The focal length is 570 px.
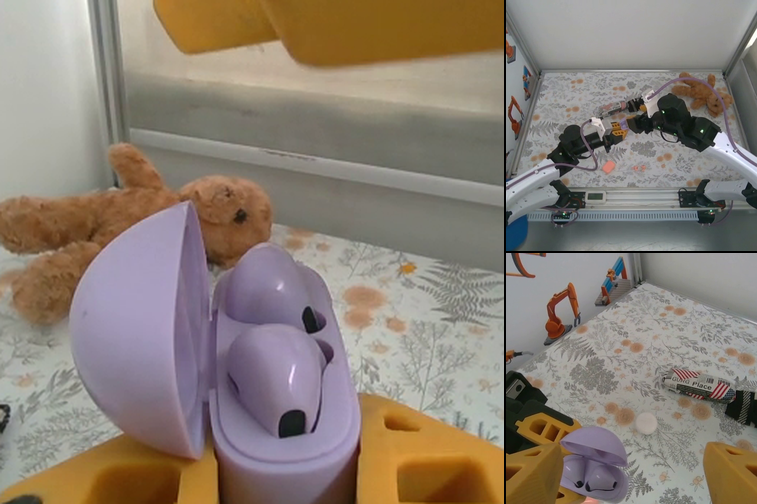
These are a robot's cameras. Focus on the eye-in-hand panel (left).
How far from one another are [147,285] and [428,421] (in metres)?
0.045

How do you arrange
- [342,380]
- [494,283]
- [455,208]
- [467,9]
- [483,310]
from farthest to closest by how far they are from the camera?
[455,208], [494,283], [483,310], [342,380], [467,9]

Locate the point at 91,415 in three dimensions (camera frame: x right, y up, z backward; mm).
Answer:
(-132, -134, -481)

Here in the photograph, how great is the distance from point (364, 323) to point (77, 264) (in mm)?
301

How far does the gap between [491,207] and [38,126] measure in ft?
2.134

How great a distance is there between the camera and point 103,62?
2.799 ft

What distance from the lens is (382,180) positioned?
31.81 inches

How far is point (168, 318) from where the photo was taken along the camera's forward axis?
70mm

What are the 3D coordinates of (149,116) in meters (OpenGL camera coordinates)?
(-0.173, 0.229, -0.956)

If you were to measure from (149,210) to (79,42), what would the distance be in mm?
365

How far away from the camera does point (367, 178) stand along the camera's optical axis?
0.816m

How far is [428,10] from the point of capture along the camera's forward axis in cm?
6.2

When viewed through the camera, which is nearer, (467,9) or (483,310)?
(467,9)

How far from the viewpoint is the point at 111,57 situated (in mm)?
850

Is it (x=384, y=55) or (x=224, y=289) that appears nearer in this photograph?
(x=384, y=55)

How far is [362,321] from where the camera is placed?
23.21 inches

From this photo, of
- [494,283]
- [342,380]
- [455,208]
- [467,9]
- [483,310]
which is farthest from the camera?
[455,208]

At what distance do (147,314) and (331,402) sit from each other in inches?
1.08

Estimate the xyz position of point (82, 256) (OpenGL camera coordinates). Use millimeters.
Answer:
(-176, -4, -601)

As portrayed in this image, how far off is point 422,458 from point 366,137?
0.769 meters

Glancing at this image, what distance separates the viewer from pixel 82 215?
63.0 centimetres

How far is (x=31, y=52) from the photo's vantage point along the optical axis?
0.778m

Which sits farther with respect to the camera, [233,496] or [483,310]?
[483,310]
